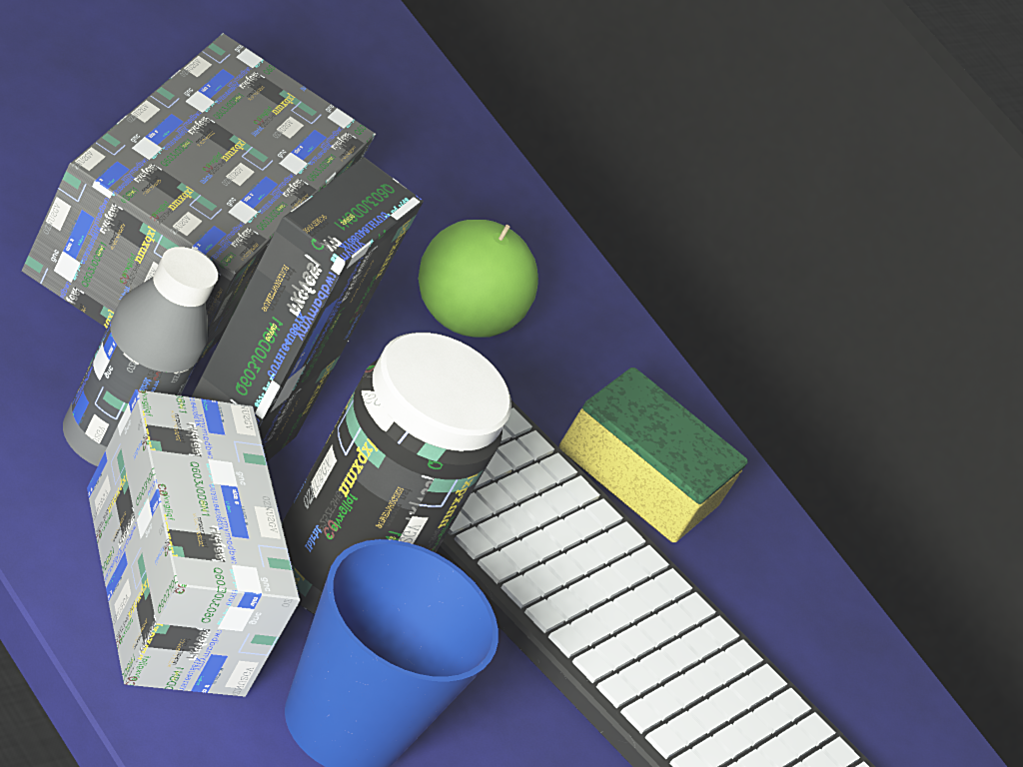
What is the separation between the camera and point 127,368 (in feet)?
5.464

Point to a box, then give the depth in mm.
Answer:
[192, 183], 1775 mm

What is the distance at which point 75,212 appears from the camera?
1757 millimetres

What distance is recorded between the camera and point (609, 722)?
171.5 centimetres

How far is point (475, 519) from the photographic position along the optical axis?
1777mm

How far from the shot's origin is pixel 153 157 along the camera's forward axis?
177.7 cm

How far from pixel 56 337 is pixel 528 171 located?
0.411 meters

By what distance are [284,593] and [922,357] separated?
2.343 ft

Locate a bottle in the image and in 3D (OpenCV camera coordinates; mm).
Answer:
[143, 349], at (-187, -18, 1656)

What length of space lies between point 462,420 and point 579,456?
266 mm

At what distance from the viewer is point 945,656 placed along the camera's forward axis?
2.196 metres

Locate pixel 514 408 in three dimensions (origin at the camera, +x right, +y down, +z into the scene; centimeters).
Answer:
(0.2, 1.5, 186.6)

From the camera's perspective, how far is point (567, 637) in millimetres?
1740

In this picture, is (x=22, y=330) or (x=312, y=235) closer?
(x=312, y=235)

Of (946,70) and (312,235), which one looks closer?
(312,235)

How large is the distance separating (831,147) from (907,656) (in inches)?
18.06

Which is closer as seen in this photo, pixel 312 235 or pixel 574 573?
pixel 312 235

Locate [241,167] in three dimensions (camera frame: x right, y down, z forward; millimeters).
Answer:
(-150, -120, 1803)

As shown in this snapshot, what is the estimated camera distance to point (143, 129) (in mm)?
1791
